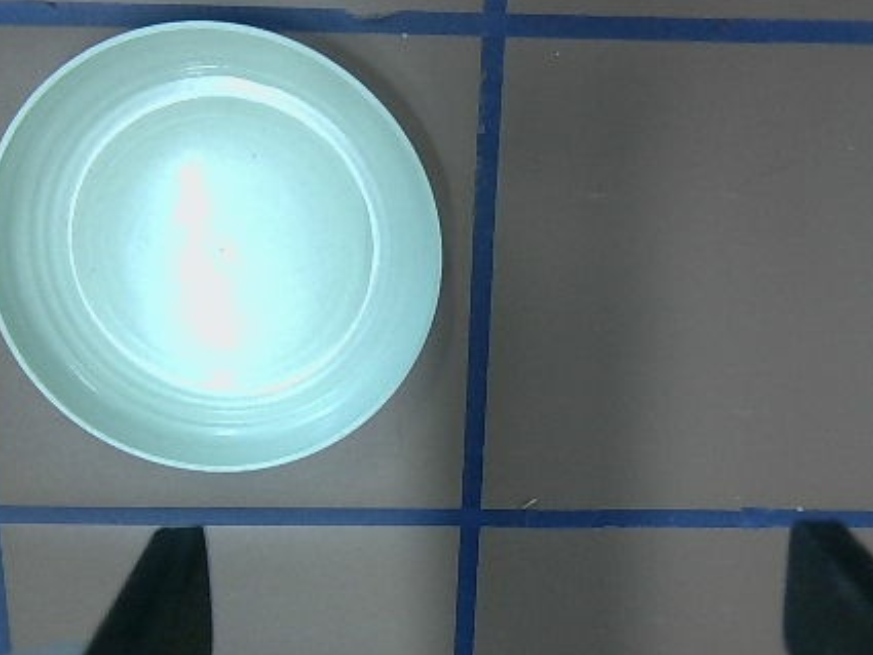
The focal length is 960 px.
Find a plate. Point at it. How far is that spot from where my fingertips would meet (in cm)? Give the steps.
Where the fingertips would meet: pixel (496, 544), depth ≈ 15.9 cm
Plate: pixel (212, 241), depth ≈ 42.8 cm
Ahead = object depth - fingertip depth = 42.8 - 15.9 = 26.9 cm
Right of the fingertips ≈ -10.7 cm
Down from the fingertips ≈ -7.0 cm
Straight-line distance = √(ahead² + right² + down²) = √(26.9² + (-10.7)² + (-7.0)²) = 29.8 cm
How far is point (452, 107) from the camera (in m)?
0.421
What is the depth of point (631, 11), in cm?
41.1
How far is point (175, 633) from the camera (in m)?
0.126
